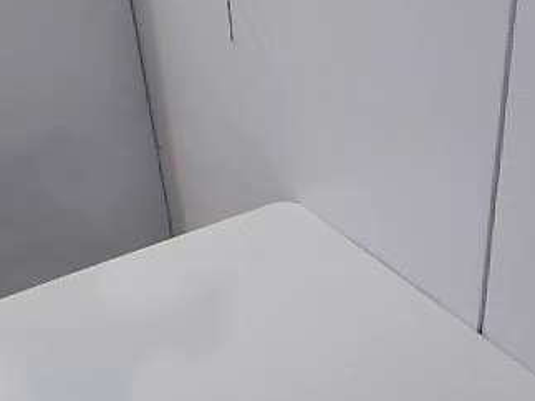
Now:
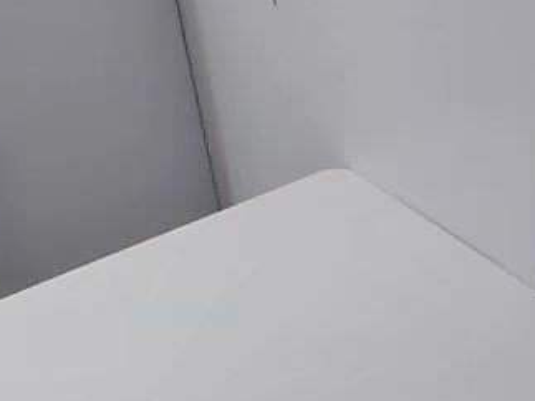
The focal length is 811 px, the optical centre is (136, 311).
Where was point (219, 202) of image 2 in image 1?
[171, 226]
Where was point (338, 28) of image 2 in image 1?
[292, 67]
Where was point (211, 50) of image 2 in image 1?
[168, 78]
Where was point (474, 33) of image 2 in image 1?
[420, 81]
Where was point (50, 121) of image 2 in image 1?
[6, 140]
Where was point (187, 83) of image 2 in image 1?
[144, 109]
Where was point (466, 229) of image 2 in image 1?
[408, 266]
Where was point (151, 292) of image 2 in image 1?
[103, 316]
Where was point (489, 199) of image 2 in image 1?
[431, 239]
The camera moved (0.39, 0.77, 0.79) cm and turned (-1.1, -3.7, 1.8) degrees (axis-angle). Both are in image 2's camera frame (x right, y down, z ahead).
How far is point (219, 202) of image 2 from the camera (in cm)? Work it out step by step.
Same point in image 1: (171, 226)
Lens distortion: small
With the camera's turn undone = (171, 226) rotated by (1.1, 3.7, -1.8) degrees = (221, 208)
Parallax in y = 208 - 202 = 6 px, too small to triangulate
Depth by eye ≈ 136.9 cm
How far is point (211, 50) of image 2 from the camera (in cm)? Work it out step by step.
Same point in image 1: (168, 78)
Lens distortion: small
With the camera's turn undone = (168, 78) rotated by (1.1, 3.7, -1.8) degrees = (213, 58)
Parallax in y = 58 - 50 = 8 px, too small to triangulate
Depth by eye ≈ 113.1 cm
